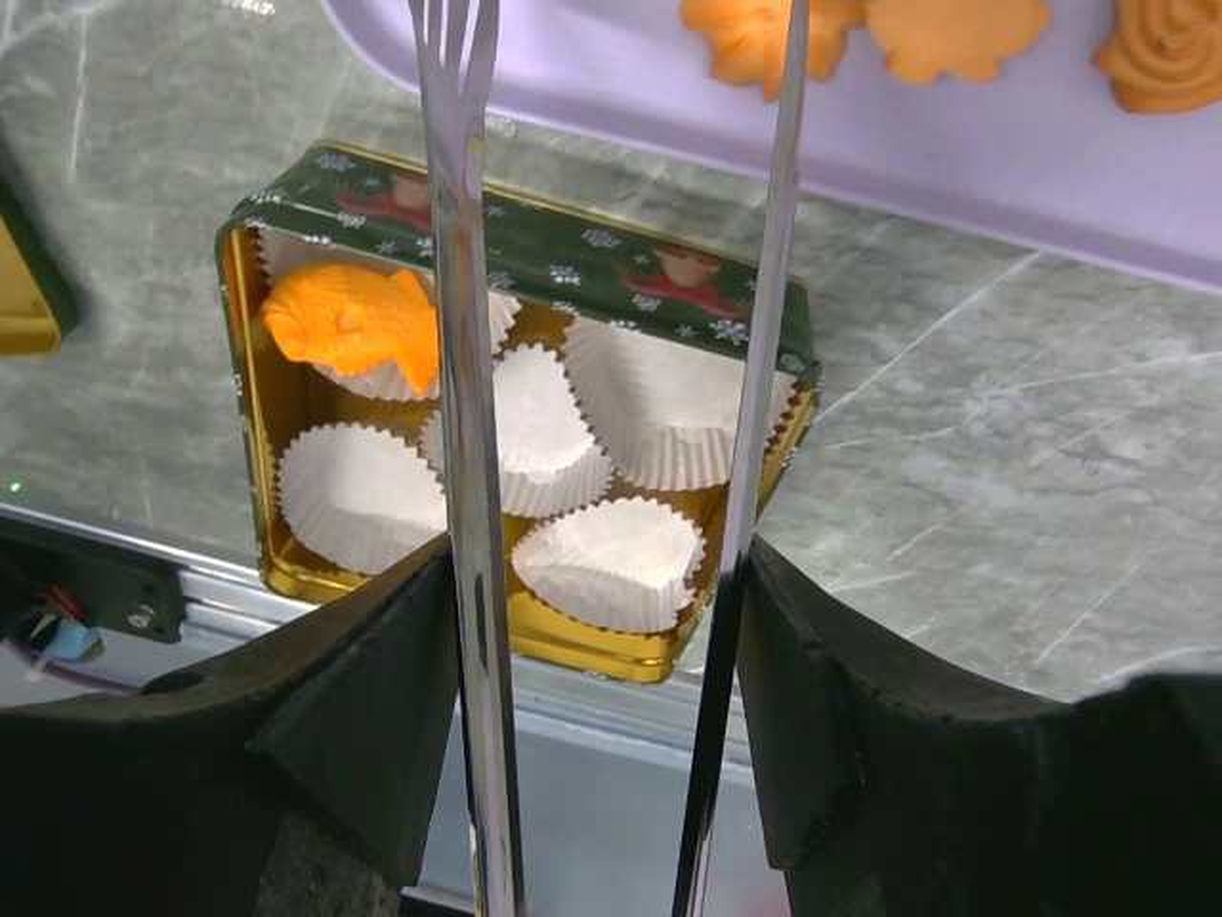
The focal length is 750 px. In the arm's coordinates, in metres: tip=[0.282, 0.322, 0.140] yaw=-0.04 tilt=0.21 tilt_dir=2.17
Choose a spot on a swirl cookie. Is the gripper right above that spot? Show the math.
Swirl cookie: at (1159, 58)
Where the gripper would land: (662, 264)
Error right in the image ≈ 0.119 m
Error up in the image ≈ 0.067 m
Image right, in the arm's axes = (cos(yaw), sin(yaw)) = (cos(-0.04), sin(-0.04)) = (0.999, -0.040)
Image up, in the arm's axes = (-sin(yaw), cos(yaw)) = (0.040, 0.999)
Move = error right × image right + error up × image up = 0.119 × (0.999, -0.040) + 0.067 × (0.040, 0.999) = (0.122, 0.062) m
New position = tip + move = (0.282, 0.322) + (0.122, 0.062) = (0.404, 0.384) m
Length of the move = √(0.122² + 0.062²) = 0.137 m
Lined up (within 0.02 m)? 0.137 ≥ 0.02, so no
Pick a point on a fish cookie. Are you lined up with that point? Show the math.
Fish cookie: at (930, 39)
Where the gripper would land: (662, 264)
Error right in the image ≈ 0.064 m
Error up in the image ≈ 0.071 m
Image right, in the arm's axes = (cos(yaw), sin(yaw)) = (cos(-0.04), sin(-0.04)) = (0.999, -0.040)
Image up, in the arm's axes = (-sin(yaw), cos(yaw)) = (0.040, 0.999)
Move = error right × image right + error up × image up = 0.064 × (0.999, -0.040) + 0.071 × (0.040, 0.999) = (0.067, 0.068) m
New position = tip + move = (0.282, 0.322) + (0.067, 0.068) = (0.349, 0.390) m
Length of the move = √(0.067² + 0.068²) = 0.095 m
Lined up (within 0.02 m)? 0.095 ≥ 0.02, so no
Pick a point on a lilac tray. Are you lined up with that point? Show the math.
Lilac tray: at (1028, 157)
Where the gripper would land: (662, 264)
Error right in the image ≈ 0.102 m
Error up in the image ≈ 0.039 m
Image right, in the arm's axes = (cos(yaw), sin(yaw)) = (cos(-0.04), sin(-0.04)) = (0.999, -0.040)
Image up, in the arm's axes = (-sin(yaw), cos(yaw)) = (0.040, 0.999)
Move = error right × image right + error up × image up = 0.102 × (0.999, -0.040) + 0.039 × (0.040, 0.999) = (0.103, 0.035) m
New position = tip + move = (0.282, 0.322) + (0.103, 0.035) = (0.385, 0.357) m
Length of the move = √(0.103² + 0.035²) = 0.109 m
Lined up (within 0.02 m)? 0.109 ≥ 0.02, so no
